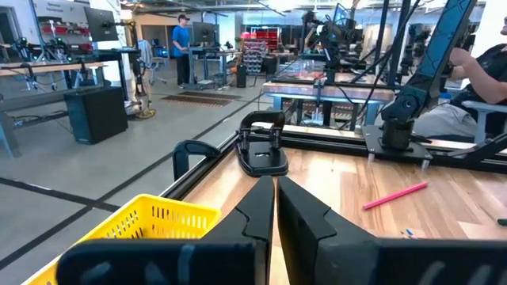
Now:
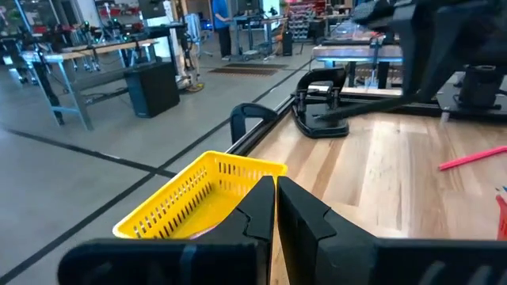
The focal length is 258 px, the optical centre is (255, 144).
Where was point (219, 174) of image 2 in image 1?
[151, 219]
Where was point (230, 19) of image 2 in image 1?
[188, 49]
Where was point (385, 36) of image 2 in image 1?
[326, 77]
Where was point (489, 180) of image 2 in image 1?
[403, 219]
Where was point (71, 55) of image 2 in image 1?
[1, 72]
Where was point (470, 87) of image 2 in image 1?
[389, 132]
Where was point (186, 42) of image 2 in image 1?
[139, 67]
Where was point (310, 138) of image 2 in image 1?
[251, 176]
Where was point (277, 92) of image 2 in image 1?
[229, 123]
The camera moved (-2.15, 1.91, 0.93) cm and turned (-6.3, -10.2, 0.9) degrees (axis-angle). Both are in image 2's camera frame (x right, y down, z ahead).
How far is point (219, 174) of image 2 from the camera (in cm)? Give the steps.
In image 1: (151, 219)
Lens distortion: small
With the camera's turn undone = (151, 219) rotated by (6.3, 10.2, -0.9) degrees = (204, 187)
Disparity in x = 204 − 219 = -15 px
Pixels from centre = 204 − 255 = -51 px
Depth = (focal length × move right − pixels from centre × move ahead) / disparity = (258 × (-2.15) − (-51) × 0.93) / (-15) = (-554.7 − (-47.43)) / (-15) = -507.27 / (-15) = 33.8 cm
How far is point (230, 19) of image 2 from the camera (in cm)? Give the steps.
In image 1: (188, 49)
Lens distortion: small
With the camera's turn undone = (188, 49) rotated by (6.3, 10.2, -0.9) degrees = (232, 20)
Disparity in x = 232 − 230 = 2 px, too small to triangulate
Depth ≈ 487.9 cm
